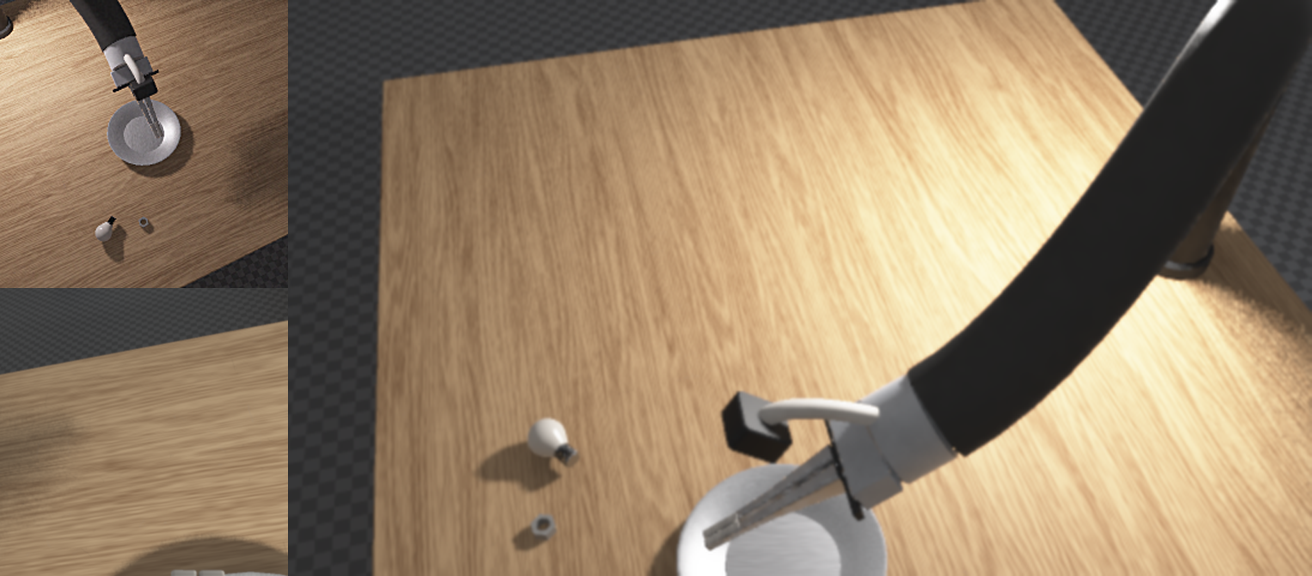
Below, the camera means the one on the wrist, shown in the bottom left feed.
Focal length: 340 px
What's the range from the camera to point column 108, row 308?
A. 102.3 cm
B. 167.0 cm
B.
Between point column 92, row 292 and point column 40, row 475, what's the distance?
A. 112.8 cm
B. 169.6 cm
B.
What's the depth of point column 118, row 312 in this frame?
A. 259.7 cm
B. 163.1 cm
B.
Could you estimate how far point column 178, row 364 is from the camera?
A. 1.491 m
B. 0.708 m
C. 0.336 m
C.
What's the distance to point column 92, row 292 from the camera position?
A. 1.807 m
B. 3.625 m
A.
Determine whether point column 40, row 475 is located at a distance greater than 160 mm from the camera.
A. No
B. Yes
B.
